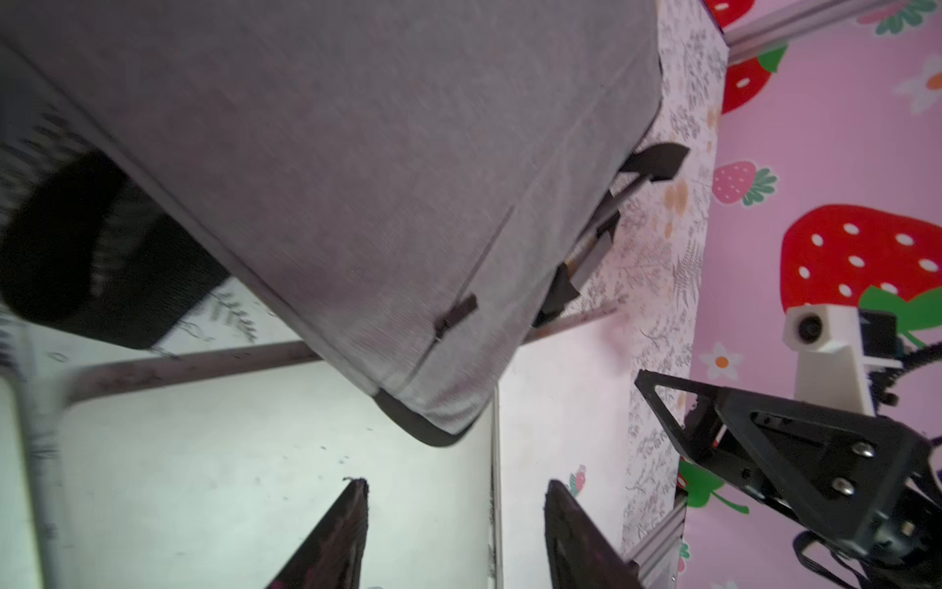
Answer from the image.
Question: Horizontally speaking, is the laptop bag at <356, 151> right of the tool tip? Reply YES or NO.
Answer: NO

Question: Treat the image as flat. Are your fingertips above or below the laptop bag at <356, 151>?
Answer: below

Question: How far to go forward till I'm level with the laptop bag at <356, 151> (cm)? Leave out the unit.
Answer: 8.4

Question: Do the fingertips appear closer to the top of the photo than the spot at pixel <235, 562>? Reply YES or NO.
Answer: YES

